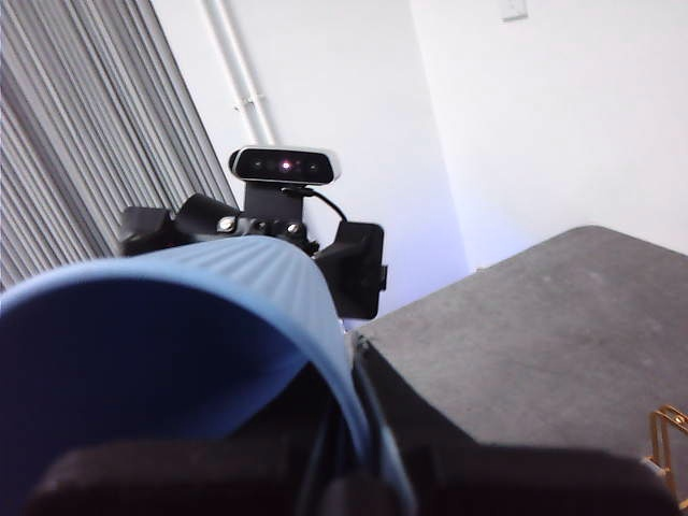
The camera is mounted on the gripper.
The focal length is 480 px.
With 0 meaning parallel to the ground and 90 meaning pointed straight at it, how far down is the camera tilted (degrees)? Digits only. 25
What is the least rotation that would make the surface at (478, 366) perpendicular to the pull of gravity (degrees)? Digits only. 0
